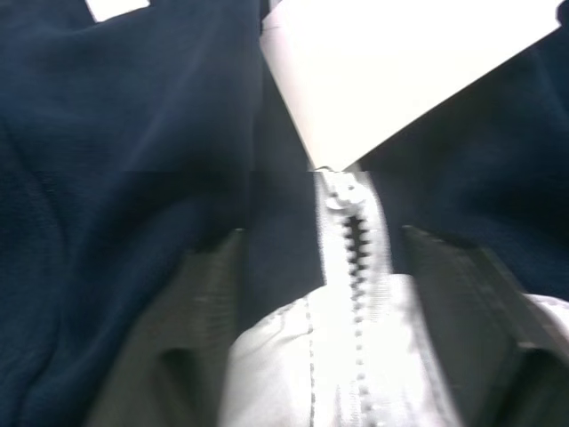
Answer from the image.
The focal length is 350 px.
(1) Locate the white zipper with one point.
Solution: (356,266)
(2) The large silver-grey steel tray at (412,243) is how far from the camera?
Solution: This photo doesn't show any large silver-grey steel tray.
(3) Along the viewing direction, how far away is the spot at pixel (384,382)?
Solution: Approximately 0.082 metres
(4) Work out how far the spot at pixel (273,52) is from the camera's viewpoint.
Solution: Approximately 0.108 metres
